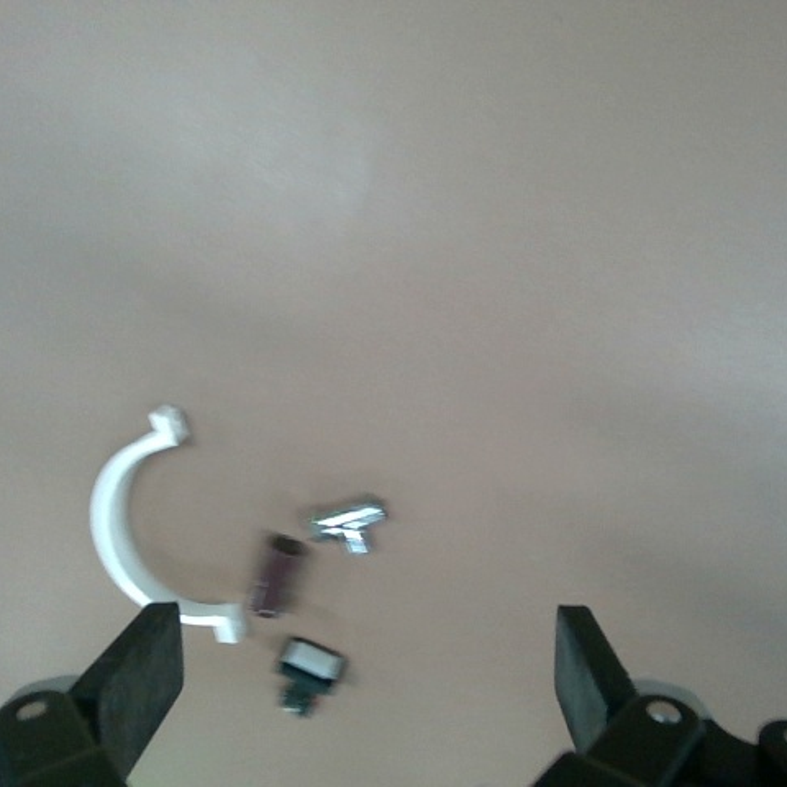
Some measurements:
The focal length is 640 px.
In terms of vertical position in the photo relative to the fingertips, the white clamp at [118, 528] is further up.
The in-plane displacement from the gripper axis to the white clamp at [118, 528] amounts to 23.5 centimeters left and 7.8 centimeters down.
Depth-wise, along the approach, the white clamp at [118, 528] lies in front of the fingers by 36.3 centimeters.
